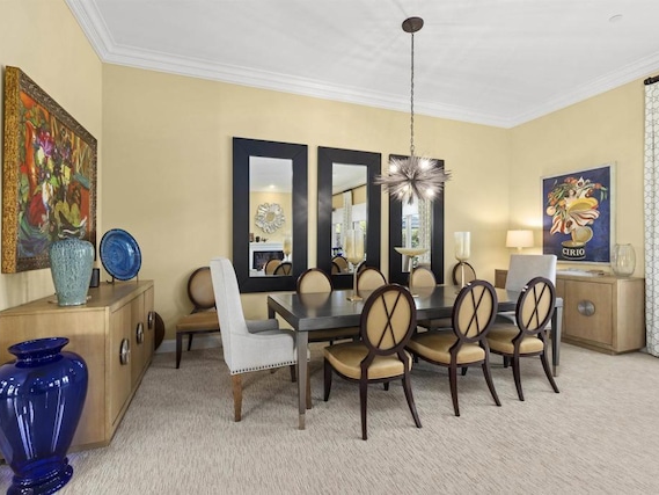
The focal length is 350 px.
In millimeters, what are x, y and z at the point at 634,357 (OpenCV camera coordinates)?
(3214, 1161, 3742)

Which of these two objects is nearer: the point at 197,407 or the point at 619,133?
the point at 197,407

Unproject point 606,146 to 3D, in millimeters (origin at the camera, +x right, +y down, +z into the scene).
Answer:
(3371, -1228, 4319)

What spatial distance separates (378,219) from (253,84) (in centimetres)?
226

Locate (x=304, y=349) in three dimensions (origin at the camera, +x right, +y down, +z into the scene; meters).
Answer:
(-0.17, 0.66, 2.30)

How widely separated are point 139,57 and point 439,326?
4.14 meters

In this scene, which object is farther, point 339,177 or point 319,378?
point 339,177

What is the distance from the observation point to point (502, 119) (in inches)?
216

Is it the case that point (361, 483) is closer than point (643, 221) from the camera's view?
Yes

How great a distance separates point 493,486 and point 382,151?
13.0 feet

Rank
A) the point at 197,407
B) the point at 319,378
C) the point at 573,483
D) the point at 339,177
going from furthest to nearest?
the point at 339,177 → the point at 319,378 → the point at 197,407 → the point at 573,483

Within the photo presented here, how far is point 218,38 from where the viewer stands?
136 inches

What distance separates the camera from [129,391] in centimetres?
255

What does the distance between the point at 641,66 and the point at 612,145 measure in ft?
2.77

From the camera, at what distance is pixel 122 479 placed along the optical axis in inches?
70.7

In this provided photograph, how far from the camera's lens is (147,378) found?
3.10 metres

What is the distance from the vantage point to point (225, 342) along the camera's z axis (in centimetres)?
246

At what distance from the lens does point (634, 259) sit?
12.8 feet

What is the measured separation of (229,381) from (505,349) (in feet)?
7.60

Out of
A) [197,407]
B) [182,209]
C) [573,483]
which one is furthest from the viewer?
[182,209]

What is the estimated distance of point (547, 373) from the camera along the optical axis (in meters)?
2.88

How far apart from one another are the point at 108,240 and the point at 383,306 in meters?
2.46

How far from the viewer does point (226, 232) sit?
13.3 ft
